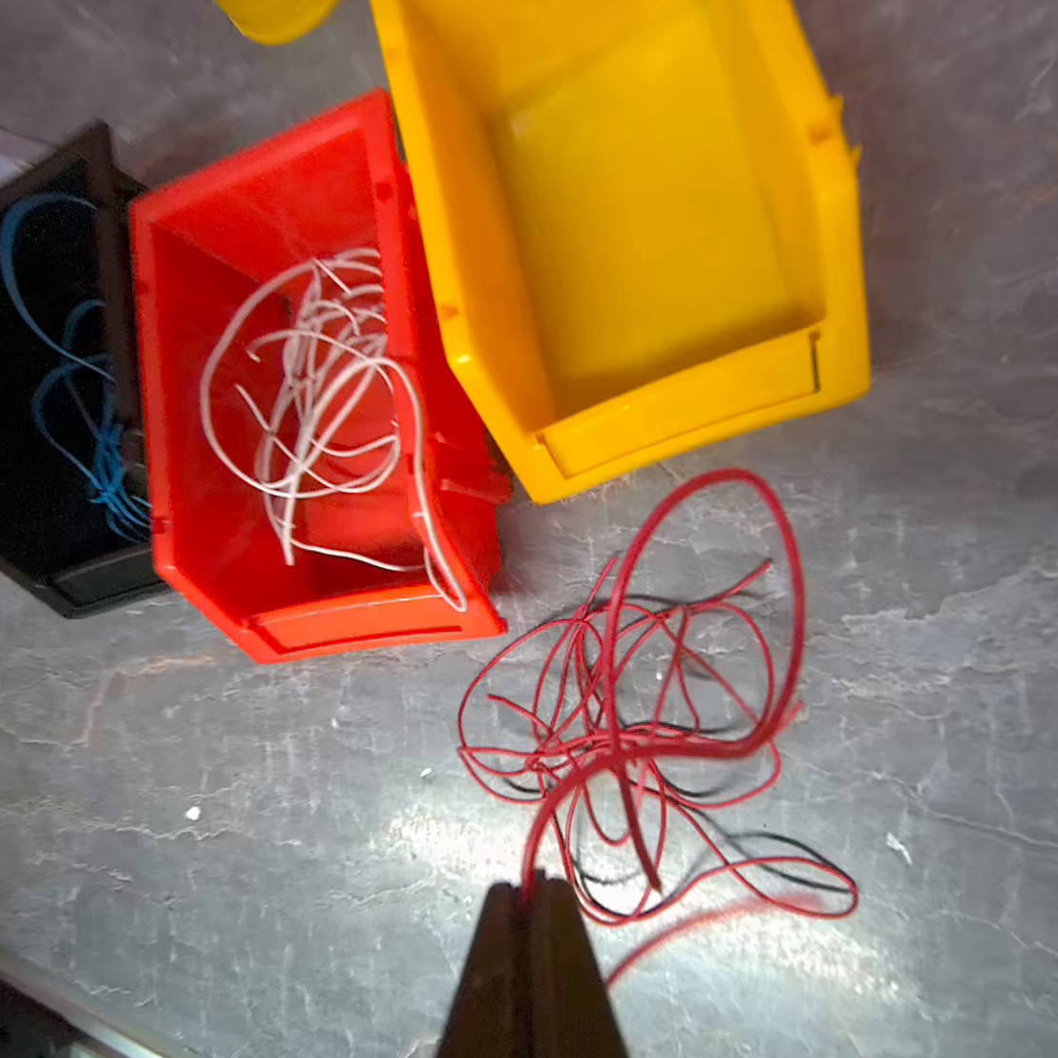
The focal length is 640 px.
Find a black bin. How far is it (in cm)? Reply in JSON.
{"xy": [45, 579], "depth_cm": 31.7}
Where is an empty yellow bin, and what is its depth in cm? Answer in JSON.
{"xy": [649, 242], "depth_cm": 26.2}
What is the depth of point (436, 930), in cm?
28.7
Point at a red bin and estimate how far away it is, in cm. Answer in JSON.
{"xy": [372, 628], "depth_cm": 26.4}
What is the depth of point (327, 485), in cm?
29.9
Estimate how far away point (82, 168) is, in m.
0.279
